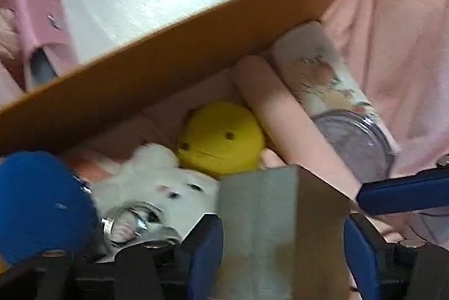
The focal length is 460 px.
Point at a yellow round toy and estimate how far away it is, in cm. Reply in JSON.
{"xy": [224, 136], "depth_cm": 30.0}
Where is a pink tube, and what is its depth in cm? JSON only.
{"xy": [285, 114], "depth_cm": 29.9}
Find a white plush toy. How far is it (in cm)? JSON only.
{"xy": [161, 185], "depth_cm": 22.0}
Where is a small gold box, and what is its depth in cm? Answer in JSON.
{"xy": [281, 238], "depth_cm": 18.5}
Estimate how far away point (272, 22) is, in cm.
28.1
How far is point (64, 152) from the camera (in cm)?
28.1
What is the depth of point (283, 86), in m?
0.32
